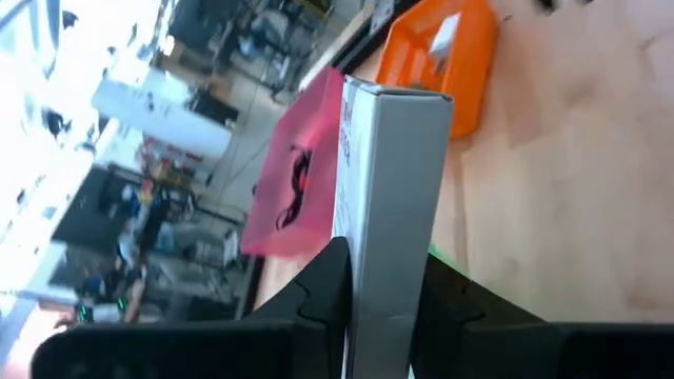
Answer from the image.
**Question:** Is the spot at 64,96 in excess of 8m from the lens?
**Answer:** No.

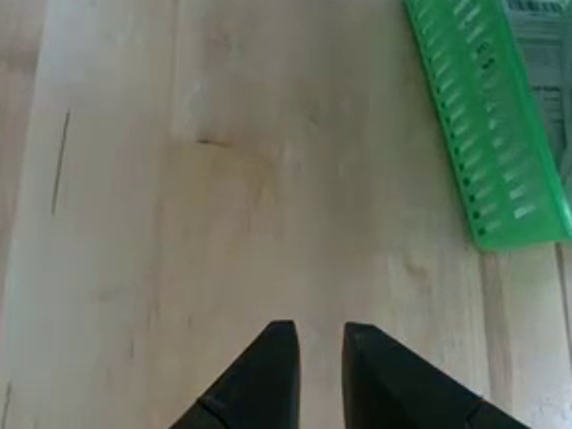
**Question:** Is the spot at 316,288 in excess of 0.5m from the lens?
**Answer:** No.

